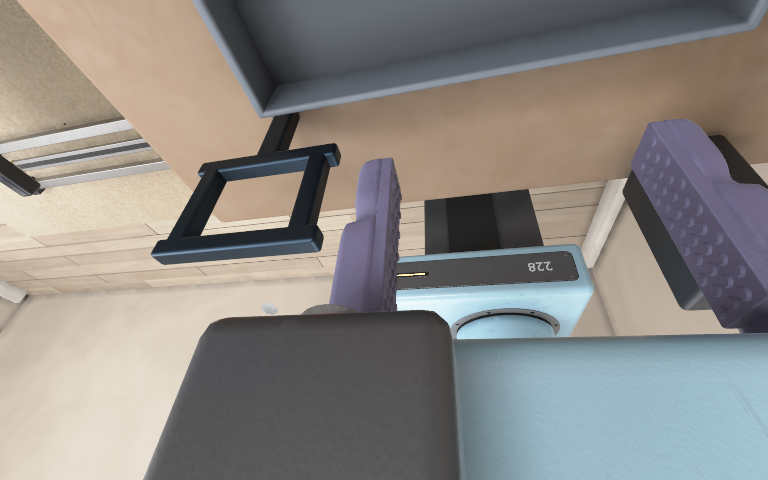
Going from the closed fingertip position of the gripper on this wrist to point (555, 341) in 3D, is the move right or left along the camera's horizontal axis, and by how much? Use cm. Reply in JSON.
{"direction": "right", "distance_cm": 2.2}

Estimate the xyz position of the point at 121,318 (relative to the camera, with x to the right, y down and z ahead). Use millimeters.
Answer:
(-1790, 535, 2321)

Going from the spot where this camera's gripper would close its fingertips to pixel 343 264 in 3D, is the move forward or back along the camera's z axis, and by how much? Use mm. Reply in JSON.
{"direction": "back", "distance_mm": 29}

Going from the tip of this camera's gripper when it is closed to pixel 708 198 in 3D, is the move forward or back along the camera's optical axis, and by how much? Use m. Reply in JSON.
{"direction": "back", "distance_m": 0.040}

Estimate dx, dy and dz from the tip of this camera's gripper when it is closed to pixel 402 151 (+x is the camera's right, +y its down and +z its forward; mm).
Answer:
(15, -72, 247)

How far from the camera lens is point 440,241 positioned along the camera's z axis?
893 mm

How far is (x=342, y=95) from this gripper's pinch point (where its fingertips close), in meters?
0.174

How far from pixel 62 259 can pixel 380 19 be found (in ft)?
9.378

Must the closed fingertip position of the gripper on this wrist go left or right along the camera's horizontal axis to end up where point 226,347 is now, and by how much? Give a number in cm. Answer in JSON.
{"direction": "left", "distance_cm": 2.4}

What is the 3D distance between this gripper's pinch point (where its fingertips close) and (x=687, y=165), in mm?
77

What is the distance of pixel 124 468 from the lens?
67.15 inches

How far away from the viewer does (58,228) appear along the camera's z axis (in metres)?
1.901

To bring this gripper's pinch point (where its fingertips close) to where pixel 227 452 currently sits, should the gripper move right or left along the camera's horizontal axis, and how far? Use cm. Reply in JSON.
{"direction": "left", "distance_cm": 2.0}

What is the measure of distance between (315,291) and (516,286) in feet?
5.795

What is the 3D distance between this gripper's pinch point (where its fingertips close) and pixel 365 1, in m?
0.195

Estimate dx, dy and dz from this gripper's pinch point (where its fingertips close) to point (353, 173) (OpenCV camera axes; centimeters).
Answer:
(-4.0, -5.4, 27.6)

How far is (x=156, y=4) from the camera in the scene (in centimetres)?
26.6

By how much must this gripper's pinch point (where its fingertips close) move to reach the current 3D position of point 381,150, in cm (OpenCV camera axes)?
(-0.8, -7.3, 24.7)

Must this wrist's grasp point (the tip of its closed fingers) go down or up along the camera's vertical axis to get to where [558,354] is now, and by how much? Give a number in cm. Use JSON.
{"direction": "down", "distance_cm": 4.0}

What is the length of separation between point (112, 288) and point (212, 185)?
9.545 feet
